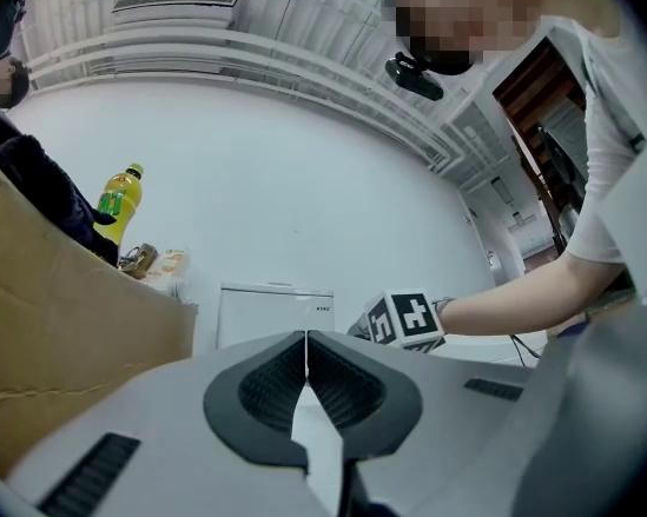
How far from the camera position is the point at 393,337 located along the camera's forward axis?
0.583 feet

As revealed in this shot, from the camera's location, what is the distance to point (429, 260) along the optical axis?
1.35 meters

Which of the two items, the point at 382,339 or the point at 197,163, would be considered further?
the point at 197,163

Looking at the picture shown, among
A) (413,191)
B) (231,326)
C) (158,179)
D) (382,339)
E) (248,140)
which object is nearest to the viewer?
(382,339)

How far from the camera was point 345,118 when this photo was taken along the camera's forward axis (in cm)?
175.7

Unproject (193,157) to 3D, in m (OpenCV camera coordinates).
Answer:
(-0.715, -0.565, 0.750)

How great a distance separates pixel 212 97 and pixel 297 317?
182.7 centimetres

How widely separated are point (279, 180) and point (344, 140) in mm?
984

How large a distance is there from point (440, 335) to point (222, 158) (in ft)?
3.83

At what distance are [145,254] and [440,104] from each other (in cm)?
301.3

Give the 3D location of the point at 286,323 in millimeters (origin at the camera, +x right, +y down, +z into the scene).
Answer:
(-101, 186, 485)

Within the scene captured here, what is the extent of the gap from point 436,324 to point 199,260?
75.5 cm

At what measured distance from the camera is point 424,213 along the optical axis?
162.3 centimetres

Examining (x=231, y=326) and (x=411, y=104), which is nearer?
(x=231, y=326)

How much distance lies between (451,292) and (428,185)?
1395 millimetres

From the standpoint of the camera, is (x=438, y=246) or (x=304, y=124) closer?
(x=304, y=124)

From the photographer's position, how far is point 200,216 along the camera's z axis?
0.67m

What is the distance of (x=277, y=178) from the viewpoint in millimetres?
950

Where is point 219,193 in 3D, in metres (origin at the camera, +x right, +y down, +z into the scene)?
(-0.506, -0.318, 0.752)

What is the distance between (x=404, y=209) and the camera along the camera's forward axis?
1458 millimetres

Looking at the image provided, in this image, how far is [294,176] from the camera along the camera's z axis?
3.332ft

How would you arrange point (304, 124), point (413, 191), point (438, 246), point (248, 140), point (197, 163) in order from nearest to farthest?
point (197, 163) → point (248, 140) → point (304, 124) → point (438, 246) → point (413, 191)

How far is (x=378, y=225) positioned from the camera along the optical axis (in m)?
1.19
